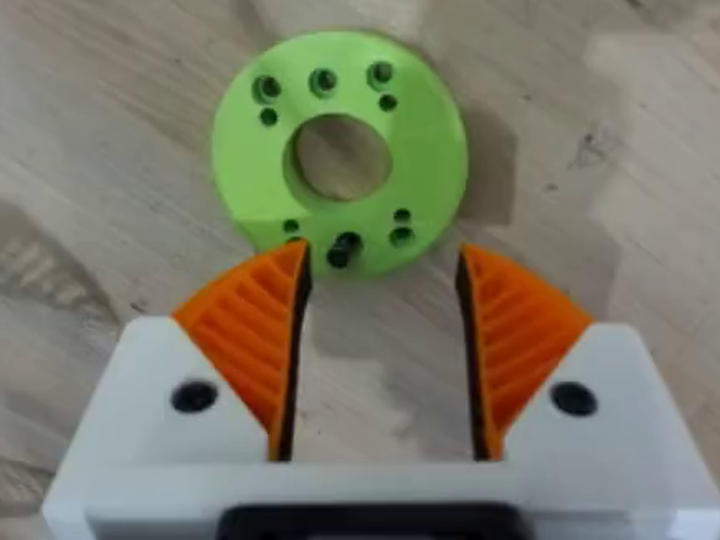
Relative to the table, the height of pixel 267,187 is 21 mm.
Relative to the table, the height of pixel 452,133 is 19 mm.
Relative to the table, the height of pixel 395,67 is 19 mm.
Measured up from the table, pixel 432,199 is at 20 mm.
